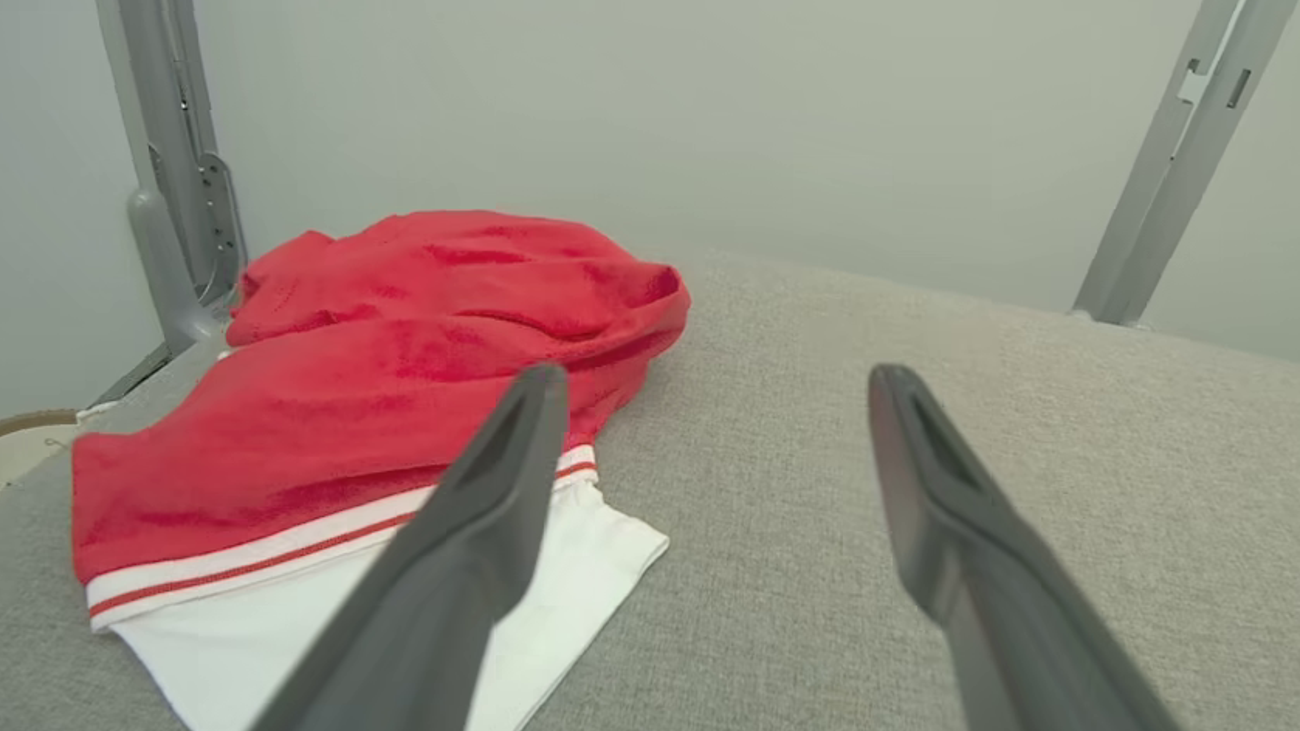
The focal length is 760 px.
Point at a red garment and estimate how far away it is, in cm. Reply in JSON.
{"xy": [394, 318], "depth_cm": 32.3}
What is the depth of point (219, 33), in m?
0.79
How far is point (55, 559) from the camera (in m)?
0.25
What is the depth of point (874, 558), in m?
0.28
